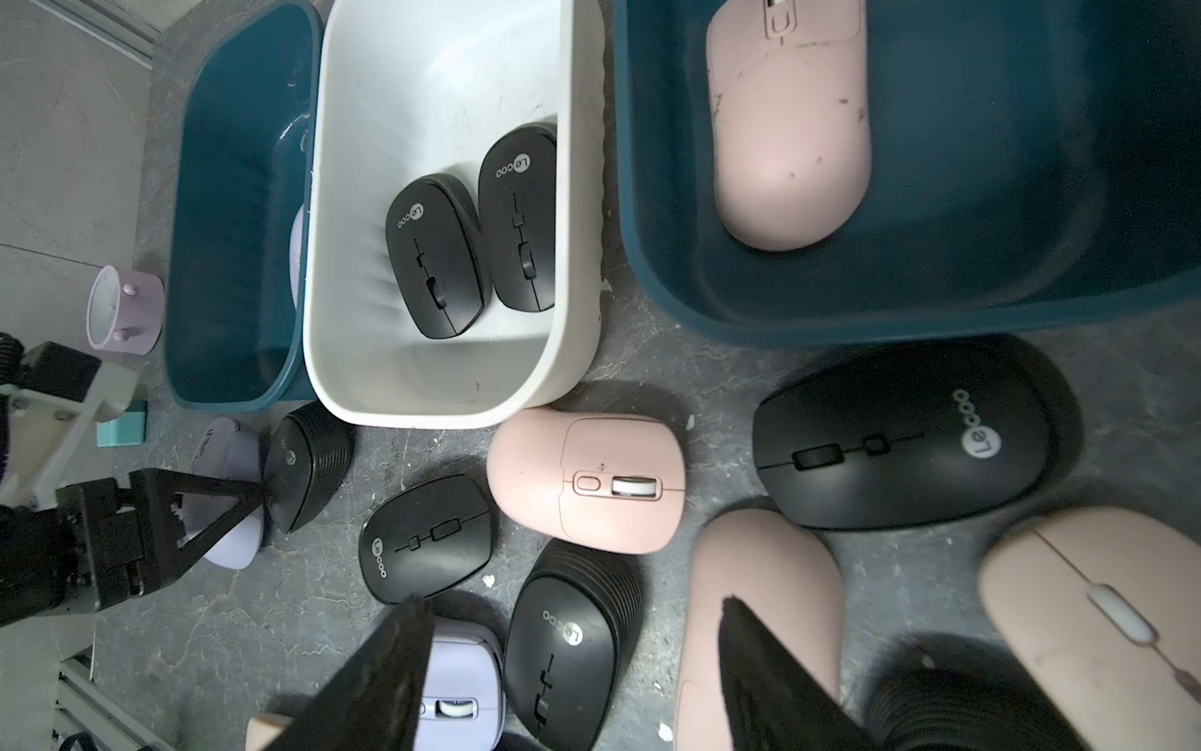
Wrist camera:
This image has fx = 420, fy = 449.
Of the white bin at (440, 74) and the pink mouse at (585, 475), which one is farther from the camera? The white bin, I'd say.
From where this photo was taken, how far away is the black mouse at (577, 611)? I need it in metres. Looks like 0.187 metres.
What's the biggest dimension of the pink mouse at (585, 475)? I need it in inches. Roughly 3.9 inches at its longest.
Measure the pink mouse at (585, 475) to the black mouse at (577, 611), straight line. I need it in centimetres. My estimate is 5.7 centimetres.
